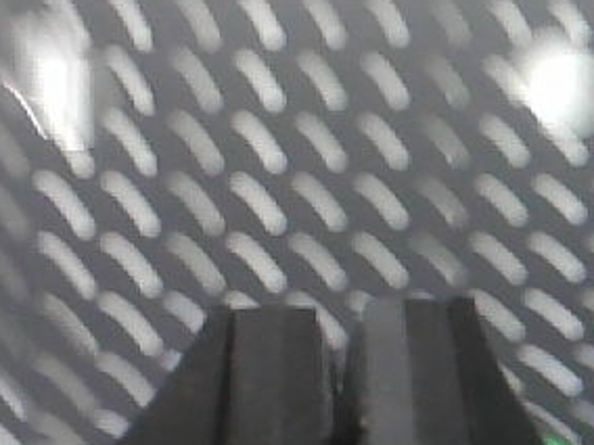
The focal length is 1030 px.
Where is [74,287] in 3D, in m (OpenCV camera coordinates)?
(-0.059, 0.017, 0.280)

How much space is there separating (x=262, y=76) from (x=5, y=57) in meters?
0.066

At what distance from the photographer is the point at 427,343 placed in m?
0.101

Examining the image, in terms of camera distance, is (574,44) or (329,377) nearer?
(329,377)

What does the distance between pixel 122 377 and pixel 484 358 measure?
0.200 m

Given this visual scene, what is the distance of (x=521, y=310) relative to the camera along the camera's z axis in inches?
11.51

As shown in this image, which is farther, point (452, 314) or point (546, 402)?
point (546, 402)

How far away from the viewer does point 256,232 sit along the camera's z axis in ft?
0.919

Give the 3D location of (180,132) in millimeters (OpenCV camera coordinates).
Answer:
(-30, -24, 271)

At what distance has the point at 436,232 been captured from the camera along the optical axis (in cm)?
28.5

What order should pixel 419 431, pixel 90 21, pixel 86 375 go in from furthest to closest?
pixel 86 375
pixel 90 21
pixel 419 431

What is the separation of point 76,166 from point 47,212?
0.014 m

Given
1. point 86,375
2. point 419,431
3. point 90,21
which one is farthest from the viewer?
point 86,375

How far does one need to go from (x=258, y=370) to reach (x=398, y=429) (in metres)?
0.016

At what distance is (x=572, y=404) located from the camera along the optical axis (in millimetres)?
301

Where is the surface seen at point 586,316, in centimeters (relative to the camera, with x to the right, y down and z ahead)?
(8.2, 2.6, 29.4)

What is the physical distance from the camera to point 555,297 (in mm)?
292

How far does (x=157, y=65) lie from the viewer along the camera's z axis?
26.8cm

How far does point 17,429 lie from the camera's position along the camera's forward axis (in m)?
0.288

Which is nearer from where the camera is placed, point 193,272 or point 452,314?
point 452,314

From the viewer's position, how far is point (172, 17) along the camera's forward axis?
266 millimetres

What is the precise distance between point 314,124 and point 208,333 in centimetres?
17.2
